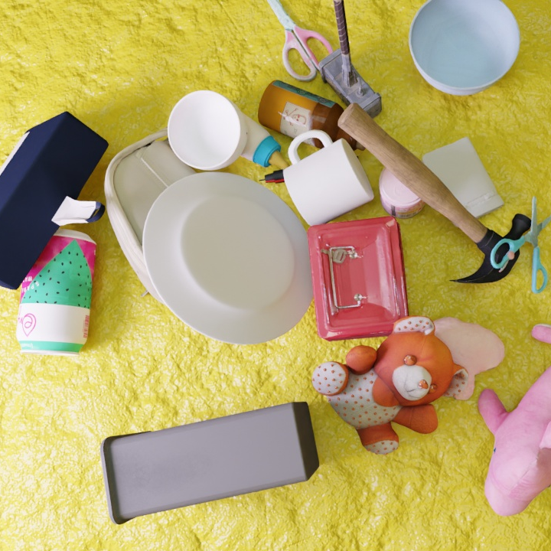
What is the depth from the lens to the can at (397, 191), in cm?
96.1
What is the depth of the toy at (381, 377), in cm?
89.3
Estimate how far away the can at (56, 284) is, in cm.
95.5
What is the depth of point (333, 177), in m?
0.901
